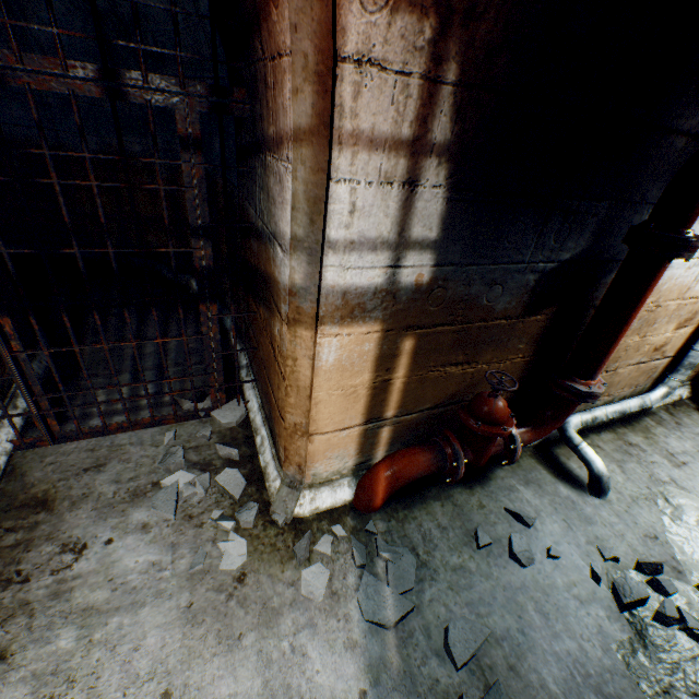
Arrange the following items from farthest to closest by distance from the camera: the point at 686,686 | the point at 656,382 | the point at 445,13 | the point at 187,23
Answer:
the point at 656,382
the point at 187,23
the point at 686,686
the point at 445,13

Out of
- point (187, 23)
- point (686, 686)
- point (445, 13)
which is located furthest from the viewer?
point (187, 23)

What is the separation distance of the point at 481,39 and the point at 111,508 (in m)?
2.88

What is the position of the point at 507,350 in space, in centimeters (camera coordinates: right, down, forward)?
(101, 0, 223)

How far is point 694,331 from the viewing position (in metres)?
3.19

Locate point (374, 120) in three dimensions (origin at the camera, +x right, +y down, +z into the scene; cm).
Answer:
(8, -78, 119)

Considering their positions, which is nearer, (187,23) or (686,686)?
(686,686)

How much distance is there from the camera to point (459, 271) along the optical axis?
1.71m

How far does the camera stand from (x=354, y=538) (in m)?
2.09

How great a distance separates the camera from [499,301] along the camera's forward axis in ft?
6.40

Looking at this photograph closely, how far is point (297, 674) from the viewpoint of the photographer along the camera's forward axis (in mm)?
1584

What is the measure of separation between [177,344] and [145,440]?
1.29m

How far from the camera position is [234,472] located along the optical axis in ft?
7.68

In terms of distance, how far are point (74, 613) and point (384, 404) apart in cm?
183

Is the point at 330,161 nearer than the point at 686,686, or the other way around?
the point at 330,161

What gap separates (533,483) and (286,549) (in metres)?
1.87

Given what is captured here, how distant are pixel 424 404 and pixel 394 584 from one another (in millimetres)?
1006

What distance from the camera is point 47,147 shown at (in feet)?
5.25

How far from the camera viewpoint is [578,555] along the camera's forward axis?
2.21 metres

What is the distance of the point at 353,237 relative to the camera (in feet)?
4.59

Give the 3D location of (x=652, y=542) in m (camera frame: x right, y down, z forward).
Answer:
(2.04, 1.30, 2.36)

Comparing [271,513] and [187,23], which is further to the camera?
[187,23]

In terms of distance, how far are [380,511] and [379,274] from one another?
1.59 m
